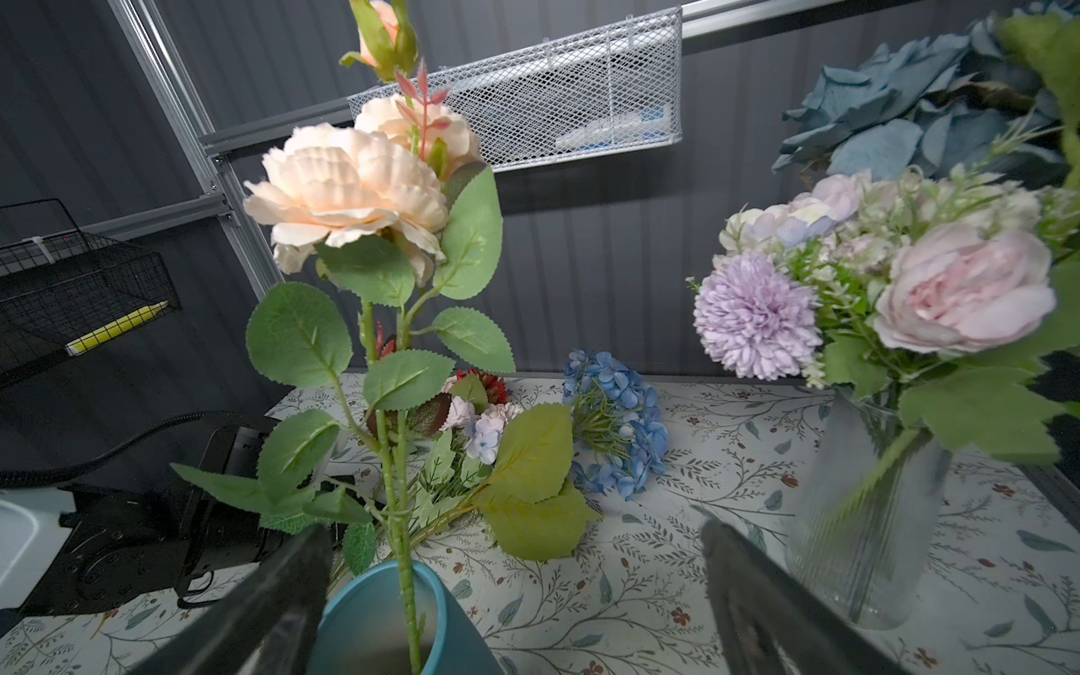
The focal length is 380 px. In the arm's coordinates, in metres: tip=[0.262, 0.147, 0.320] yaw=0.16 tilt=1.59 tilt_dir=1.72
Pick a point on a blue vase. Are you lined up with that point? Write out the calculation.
Blue vase: at (380, 619)
Where the gripper would land if lowered vertically: below the image
Gap right in the image ≈ -0.096 m
Gap up in the image ≈ 0.059 m
Image right, in the arm's axes = (cos(yaw), sin(yaw)) = (cos(0.16), sin(0.16)) = (0.987, 0.159)
Image up, in the arm's axes = (-sin(yaw), cos(yaw)) = (-0.159, 0.987)
Move = gap right × image right + gap up × image up = -0.096 × (0.987, 0.159) + 0.059 × (-0.159, 0.987) = (-0.104, 0.043) m
Goal = tip + move = (0.262, 0.147) + (-0.104, 0.043) = (0.158, 0.190) m
Length of the move = √((-0.104)² + 0.043²) = 0.113 m
Lined up (within 0.02 m)? 0.113 ≥ 0.02, so no
